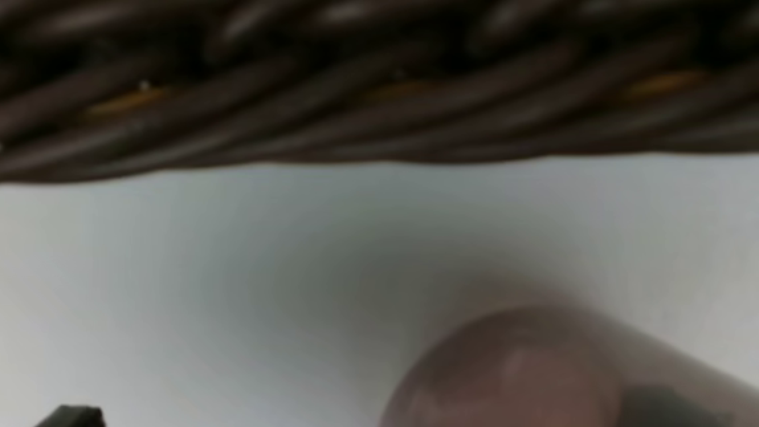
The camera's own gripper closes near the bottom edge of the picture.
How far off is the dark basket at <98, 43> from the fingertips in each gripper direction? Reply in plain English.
The gripper-frame move from the fingertips to the dark basket at <98, 43> is 0.023 m to the left, 0.065 m up and 0.038 m back.
